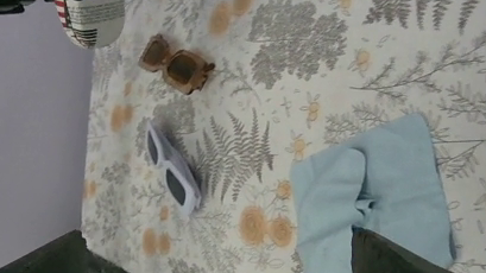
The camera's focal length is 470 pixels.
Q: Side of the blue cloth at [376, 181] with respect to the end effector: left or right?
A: Right for the blue cloth at [376, 181].
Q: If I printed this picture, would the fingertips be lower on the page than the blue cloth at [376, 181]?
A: Yes.
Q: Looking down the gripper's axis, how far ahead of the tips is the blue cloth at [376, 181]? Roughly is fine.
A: Looks like 6 inches.
